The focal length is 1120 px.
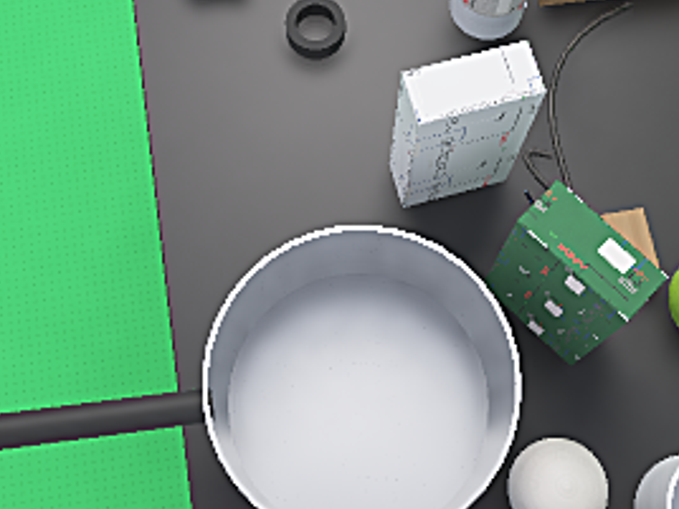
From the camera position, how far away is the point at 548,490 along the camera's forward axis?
0.744m

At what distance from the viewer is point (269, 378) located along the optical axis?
82.2 centimetres

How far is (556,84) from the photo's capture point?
0.879 meters

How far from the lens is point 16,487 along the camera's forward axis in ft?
5.501

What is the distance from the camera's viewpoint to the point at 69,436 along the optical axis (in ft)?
2.269

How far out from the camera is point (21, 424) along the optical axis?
68.4 cm
